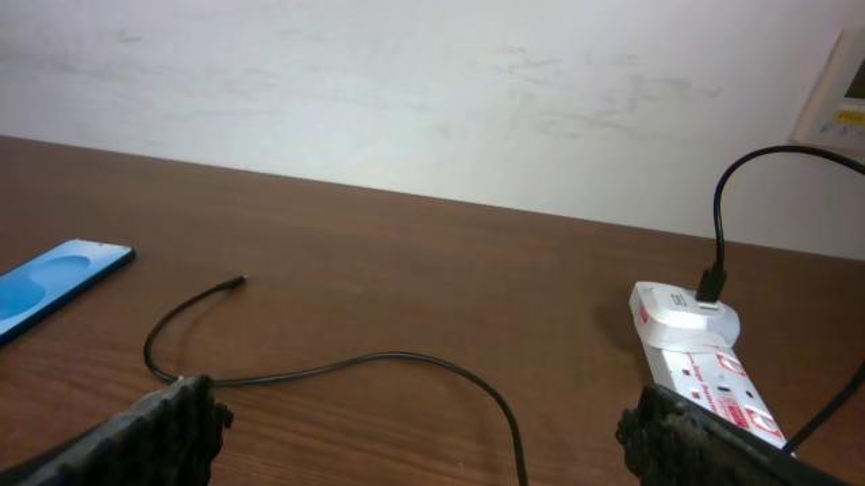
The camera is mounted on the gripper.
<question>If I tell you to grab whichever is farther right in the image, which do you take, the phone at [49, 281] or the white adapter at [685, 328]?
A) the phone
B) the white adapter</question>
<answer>B)</answer>
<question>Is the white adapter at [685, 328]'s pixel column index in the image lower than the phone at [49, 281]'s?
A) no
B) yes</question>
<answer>A)</answer>
